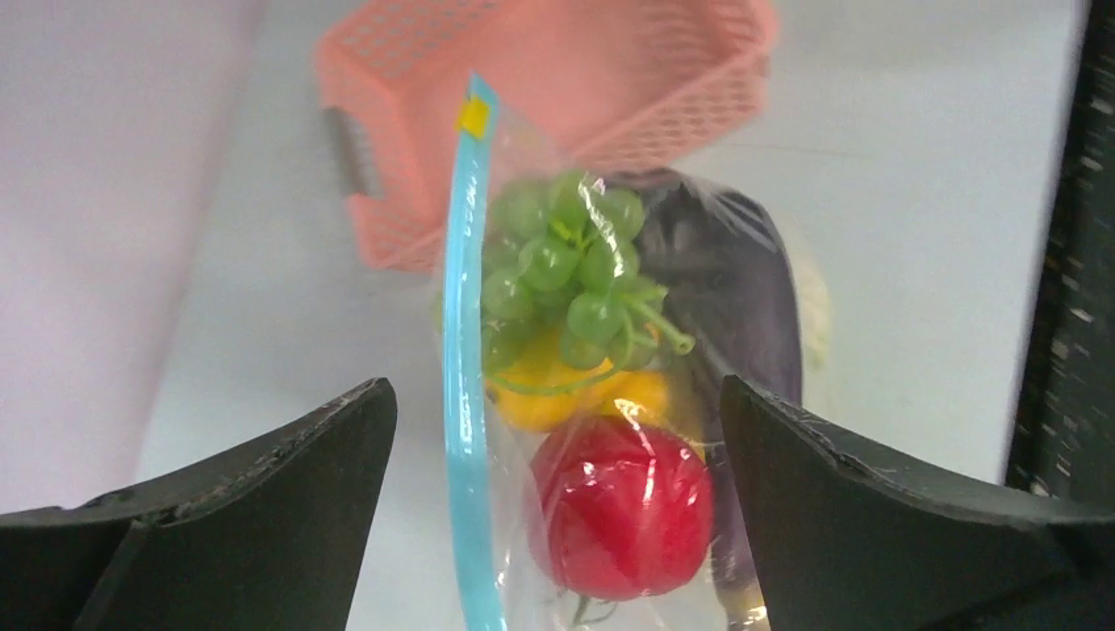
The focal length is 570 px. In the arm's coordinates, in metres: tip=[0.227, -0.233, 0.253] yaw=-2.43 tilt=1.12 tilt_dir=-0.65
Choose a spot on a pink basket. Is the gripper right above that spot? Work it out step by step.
Pink basket: at (633, 75)
Going straight down, the gripper lands at: (638, 402)
Error right in the image ≈ -0.040 m
Error up in the image ≈ 0.250 m
Image right, in the arm's axes = (cos(yaw), sin(yaw)) = (cos(-2.43), sin(-2.43)) = (-0.757, -0.653)
Image up, in the arm's axes = (-sin(yaw), cos(yaw)) = (0.653, -0.757)
Move = error right × image right + error up × image up = -0.040 × (-0.757, -0.653) + 0.250 × (0.653, -0.757) = (0.194, -0.163) m
Goal = tip + move = (0.227, -0.233) + (0.194, -0.163) = (0.421, -0.396) m
Distance to move = √(0.194² + (-0.163)²) = 0.253 m
Lined up (within 0.02 m)? 0.253 ≥ 0.02, so no
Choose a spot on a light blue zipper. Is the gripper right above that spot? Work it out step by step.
Light blue zipper: at (462, 380)
Going straight down, the gripper lands at: (638, 402)
Error right in the image ≈ -0.037 m
Error up in the image ≈ 0.005 m
Image right, in the arm's axes = (cos(yaw), sin(yaw)) = (cos(-2.43), sin(-2.43)) = (-0.757, -0.653)
Image up, in the arm's axes = (-sin(yaw), cos(yaw)) = (0.653, -0.757)
Move = error right × image right + error up × image up = -0.037 × (-0.757, -0.653) + 0.005 × (0.653, -0.757) = (0.031, 0.020) m
Goal = tip + move = (0.227, -0.233) + (0.031, 0.020) = (0.258, -0.213) m
Distance to move = √(0.031² + 0.020²) = 0.037 m
Lined up (within 0.02 m)? 0.037 ≥ 0.02, so no
